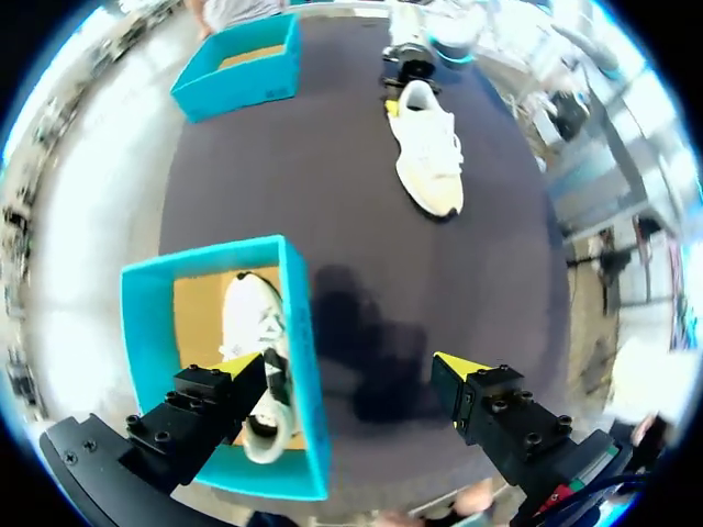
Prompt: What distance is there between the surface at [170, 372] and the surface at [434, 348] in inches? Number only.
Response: 19.6

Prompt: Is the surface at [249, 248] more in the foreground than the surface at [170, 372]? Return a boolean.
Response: True

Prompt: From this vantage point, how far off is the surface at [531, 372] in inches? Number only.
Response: 14.6

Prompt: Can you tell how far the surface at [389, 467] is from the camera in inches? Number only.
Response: 13.2

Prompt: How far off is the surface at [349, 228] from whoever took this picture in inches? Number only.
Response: 15.7

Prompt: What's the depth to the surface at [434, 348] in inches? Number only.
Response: 14.8

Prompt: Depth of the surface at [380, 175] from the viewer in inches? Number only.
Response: 16.4

